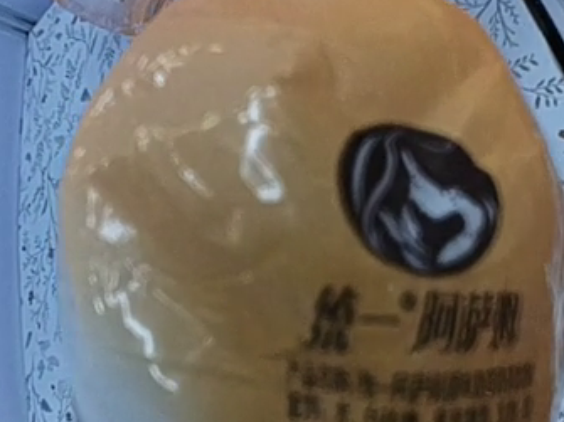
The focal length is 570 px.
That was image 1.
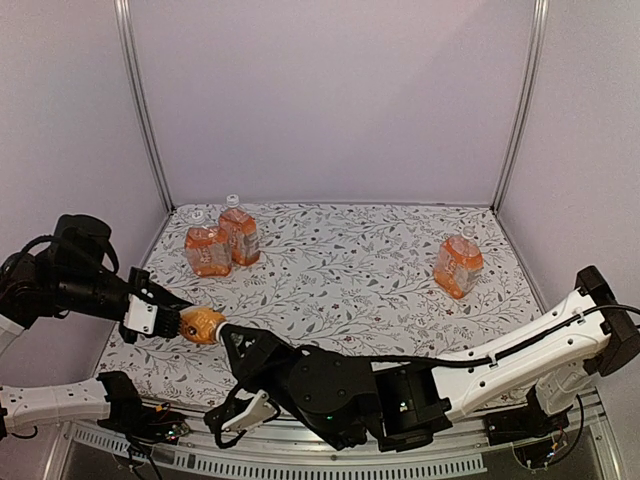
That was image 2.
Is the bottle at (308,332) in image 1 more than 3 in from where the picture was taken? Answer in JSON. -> {"result": false}
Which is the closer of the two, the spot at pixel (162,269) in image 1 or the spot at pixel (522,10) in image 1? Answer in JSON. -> {"result": "spot at pixel (162,269) in image 1"}
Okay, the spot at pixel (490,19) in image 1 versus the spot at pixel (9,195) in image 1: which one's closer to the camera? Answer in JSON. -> {"result": "spot at pixel (490,19) in image 1"}
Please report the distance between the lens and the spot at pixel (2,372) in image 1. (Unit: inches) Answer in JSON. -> {"result_in": 27.2}
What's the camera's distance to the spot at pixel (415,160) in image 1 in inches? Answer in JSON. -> {"result_in": 1.6}
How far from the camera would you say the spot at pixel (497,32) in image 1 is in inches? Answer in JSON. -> {"result_in": 13.8}
